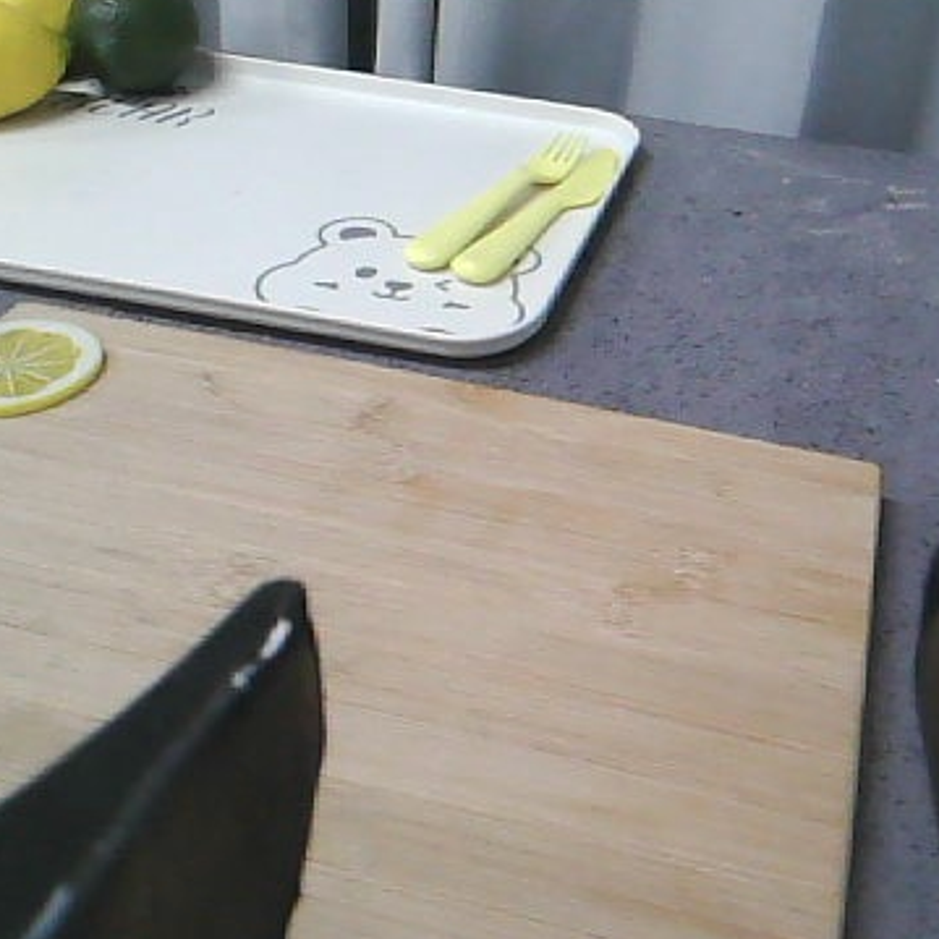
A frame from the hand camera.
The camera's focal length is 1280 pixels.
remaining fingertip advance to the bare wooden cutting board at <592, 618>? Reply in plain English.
The forward offset of the bare wooden cutting board at <592, 618> from the gripper's fingertips along the gripper's pointing direction is 210 mm.
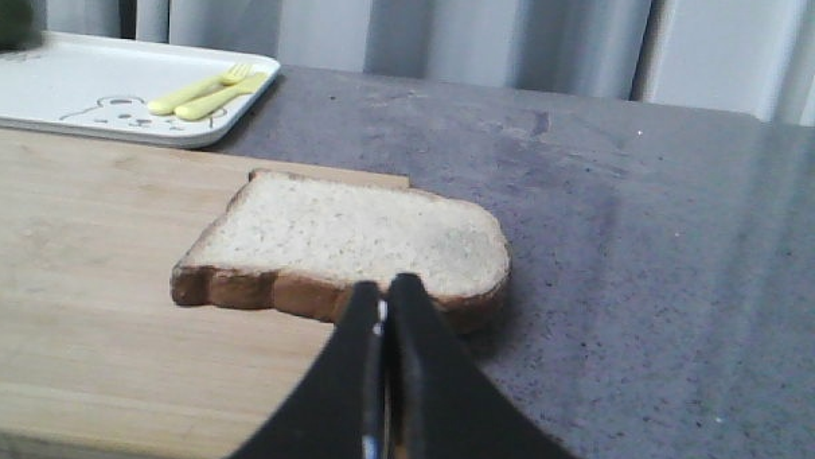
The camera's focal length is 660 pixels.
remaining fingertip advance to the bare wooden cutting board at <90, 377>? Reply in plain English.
The forward offset of the bare wooden cutting board at <90, 377> from the gripper's fingertips along the gripper's pointing direction is 87 mm.
